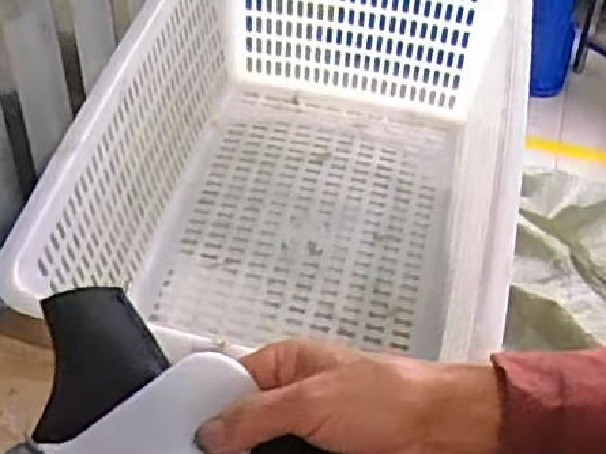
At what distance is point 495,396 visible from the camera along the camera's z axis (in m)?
0.401

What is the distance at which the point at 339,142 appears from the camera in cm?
103.5

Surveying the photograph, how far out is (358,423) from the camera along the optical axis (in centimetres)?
39.2

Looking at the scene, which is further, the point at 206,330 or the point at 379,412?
the point at 206,330

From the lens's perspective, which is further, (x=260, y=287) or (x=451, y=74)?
(x=451, y=74)

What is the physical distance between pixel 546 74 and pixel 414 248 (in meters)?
1.503

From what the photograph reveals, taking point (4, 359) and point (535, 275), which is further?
point (535, 275)

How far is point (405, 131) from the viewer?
1085mm

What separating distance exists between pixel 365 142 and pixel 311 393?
67.3 centimetres

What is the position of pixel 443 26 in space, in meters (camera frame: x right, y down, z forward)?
(0.174, -0.248, 0.973)

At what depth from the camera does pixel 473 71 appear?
1006 mm

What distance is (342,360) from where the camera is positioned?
0.409 metres

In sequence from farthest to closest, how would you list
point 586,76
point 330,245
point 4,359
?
point 586,76
point 330,245
point 4,359

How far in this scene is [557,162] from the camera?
194.3 centimetres

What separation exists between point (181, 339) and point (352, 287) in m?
0.329

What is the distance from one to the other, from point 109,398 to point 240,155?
2.065 ft

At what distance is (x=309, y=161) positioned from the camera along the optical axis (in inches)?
40.11

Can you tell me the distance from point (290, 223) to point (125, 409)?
556 millimetres

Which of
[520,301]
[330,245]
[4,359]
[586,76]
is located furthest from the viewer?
[586,76]

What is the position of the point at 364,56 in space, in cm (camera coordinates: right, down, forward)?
(8.1, -22.5, 104.1)

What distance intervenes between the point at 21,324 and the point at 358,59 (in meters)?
0.584

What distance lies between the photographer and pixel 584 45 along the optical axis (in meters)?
2.246

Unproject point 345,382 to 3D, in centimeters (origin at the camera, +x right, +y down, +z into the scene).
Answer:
(2.1, 7.5, 39.6)
